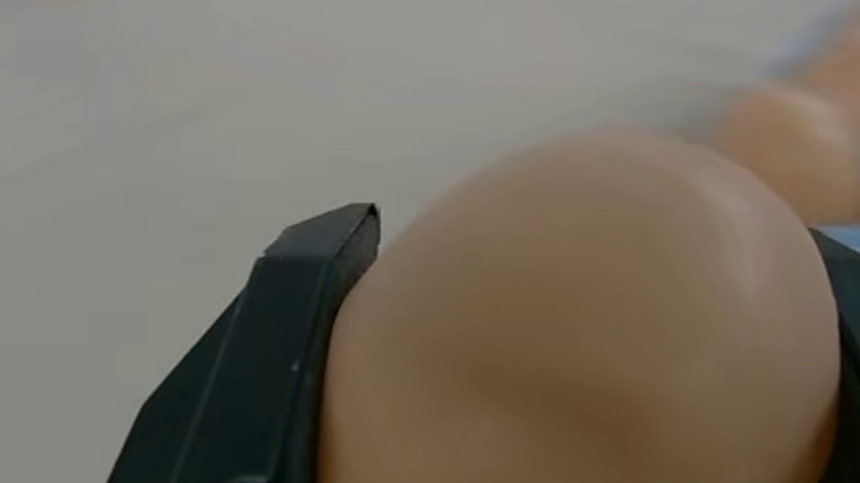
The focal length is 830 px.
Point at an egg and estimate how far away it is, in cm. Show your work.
Pixel: (578, 412)
Edge pixels: (325, 398), (835, 398)
Apparent span = 835 − 325 = 510 px
Real span ≈ 4.1 cm
Depth = focal length × real span / apparent span = 830 × 4.1 / 510 = 6.7 cm
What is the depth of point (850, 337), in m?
0.069
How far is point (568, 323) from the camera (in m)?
0.063
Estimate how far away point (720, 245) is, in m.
0.067
